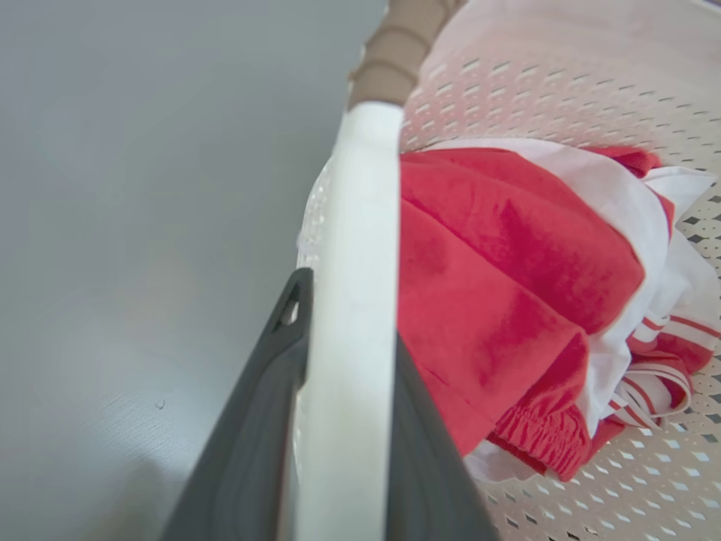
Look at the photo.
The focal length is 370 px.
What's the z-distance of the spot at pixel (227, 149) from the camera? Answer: 21.2 cm
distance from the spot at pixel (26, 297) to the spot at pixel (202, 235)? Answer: 10.6 cm
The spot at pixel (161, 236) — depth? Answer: 20.0 cm
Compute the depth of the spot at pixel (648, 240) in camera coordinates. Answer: 17.8 cm
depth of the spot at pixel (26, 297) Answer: 18.5 cm
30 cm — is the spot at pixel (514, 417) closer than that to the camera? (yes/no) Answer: Yes
